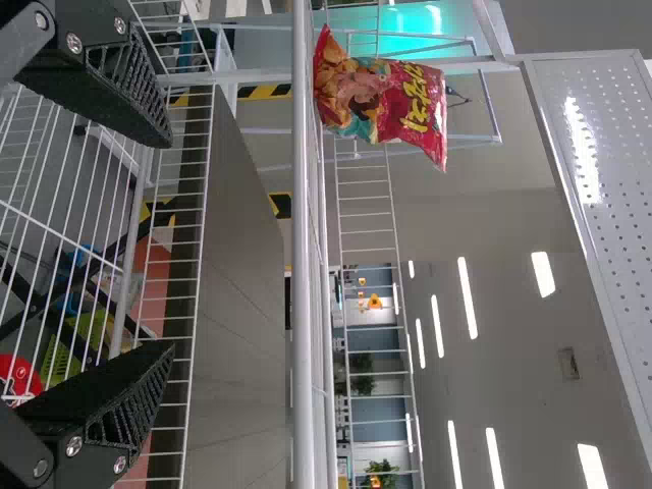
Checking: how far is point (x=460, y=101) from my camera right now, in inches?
73.5 inches
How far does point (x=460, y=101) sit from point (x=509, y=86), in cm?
24.8 centimeters
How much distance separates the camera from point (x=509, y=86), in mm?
1877 millimeters
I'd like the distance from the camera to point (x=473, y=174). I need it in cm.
170.4 centimeters
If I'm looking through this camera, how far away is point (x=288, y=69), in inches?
26.1 inches
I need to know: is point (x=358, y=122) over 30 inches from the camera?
no
